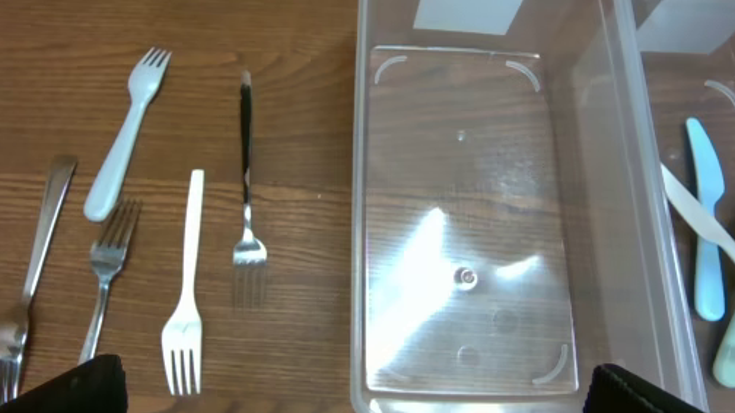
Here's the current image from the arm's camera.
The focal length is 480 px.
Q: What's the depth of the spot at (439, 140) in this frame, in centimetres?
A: That's 40.0 cm.
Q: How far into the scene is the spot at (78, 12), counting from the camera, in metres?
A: Looks like 0.415 m.
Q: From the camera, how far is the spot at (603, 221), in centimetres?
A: Somewhere near 35.7 cm.
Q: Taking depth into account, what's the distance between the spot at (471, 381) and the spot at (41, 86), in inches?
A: Best guess: 16.4 in.
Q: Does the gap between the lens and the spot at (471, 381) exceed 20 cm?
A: Yes.
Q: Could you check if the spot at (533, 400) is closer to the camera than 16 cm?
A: No.
